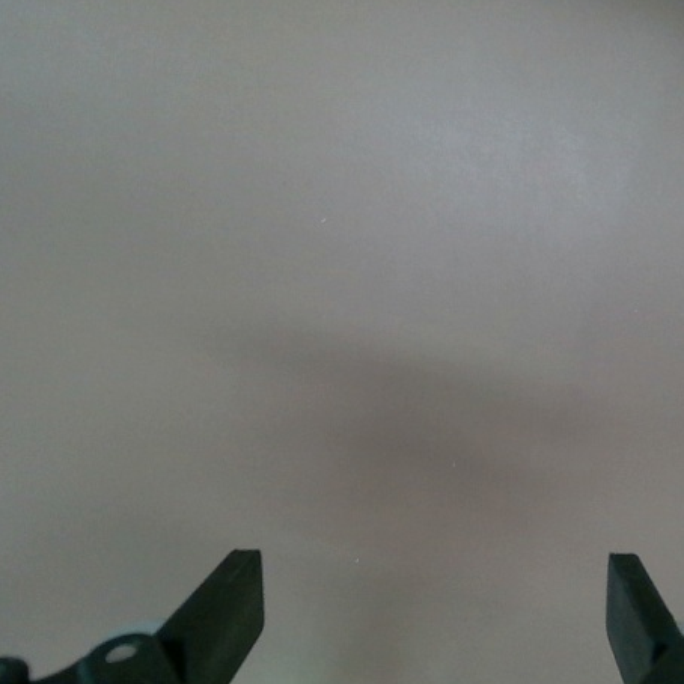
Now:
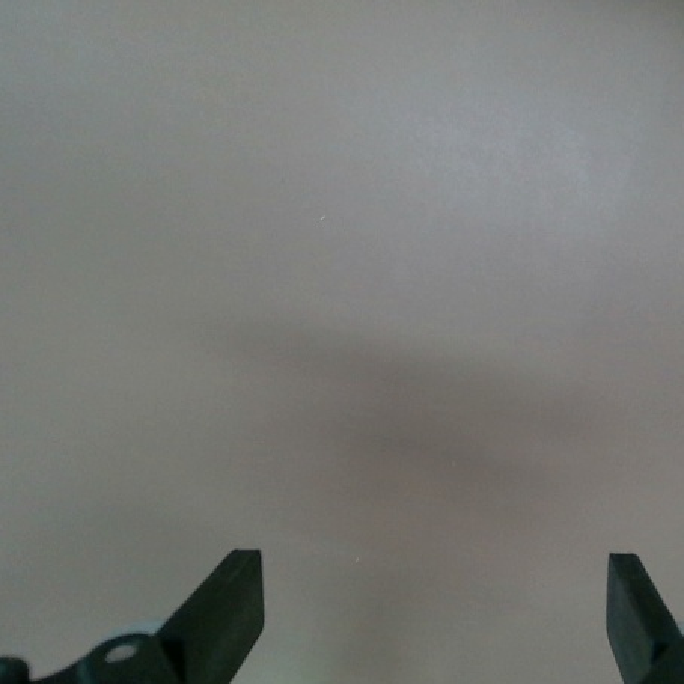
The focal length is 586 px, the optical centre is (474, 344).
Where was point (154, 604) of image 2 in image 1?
[154, 606]
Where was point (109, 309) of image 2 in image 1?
[110, 311]
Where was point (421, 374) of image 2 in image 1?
[421, 375]
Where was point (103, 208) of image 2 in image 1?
[105, 210]
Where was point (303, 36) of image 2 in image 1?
[304, 40]
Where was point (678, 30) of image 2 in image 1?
[677, 35]
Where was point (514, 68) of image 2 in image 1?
[514, 72]
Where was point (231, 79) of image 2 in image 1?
[233, 82]
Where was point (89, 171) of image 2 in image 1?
[91, 173]
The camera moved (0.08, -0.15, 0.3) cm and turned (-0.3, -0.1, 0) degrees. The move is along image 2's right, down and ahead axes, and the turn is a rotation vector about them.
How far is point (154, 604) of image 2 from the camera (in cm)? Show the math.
Match in image 1: (154, 606)
Lens distortion: small
With the camera's turn undone = (154, 606) rotated by (0.3, 0.1, 0) degrees = (156, 602)
Disparity in x = 156 − 154 = 2 px, too small to triangulate
Depth by eye ≈ 63.8 cm
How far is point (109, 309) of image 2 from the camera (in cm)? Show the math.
Match in image 1: (110, 311)
Lens distortion: small
With the camera's turn undone = (110, 311) rotated by (0.3, 0.1, 0) degrees = (111, 308)
Disparity in x = 111 − 109 = 2 px, too small to triangulate
Depth by eye ≈ 58.1 cm
